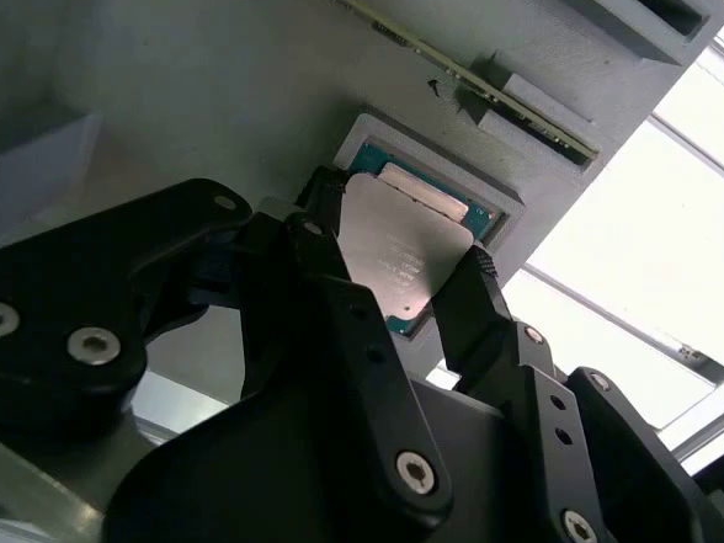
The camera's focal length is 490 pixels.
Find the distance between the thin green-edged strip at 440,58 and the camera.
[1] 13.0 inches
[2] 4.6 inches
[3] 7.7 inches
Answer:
2
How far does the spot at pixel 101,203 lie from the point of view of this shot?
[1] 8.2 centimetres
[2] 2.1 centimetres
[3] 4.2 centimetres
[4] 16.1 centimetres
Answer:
4
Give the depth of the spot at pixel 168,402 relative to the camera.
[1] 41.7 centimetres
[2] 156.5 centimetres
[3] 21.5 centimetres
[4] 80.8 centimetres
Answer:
3
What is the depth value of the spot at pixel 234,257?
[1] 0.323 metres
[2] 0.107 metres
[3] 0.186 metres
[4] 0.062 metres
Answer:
2
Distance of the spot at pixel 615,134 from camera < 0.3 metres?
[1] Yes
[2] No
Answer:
1
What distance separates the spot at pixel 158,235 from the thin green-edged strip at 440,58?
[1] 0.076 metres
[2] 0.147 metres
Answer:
1
